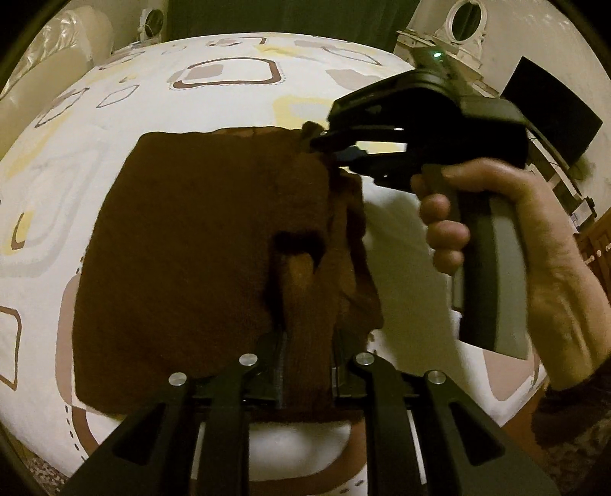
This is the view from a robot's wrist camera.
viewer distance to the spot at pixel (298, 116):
303 mm
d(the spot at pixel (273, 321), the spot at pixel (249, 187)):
94 mm
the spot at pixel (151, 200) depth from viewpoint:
141 mm
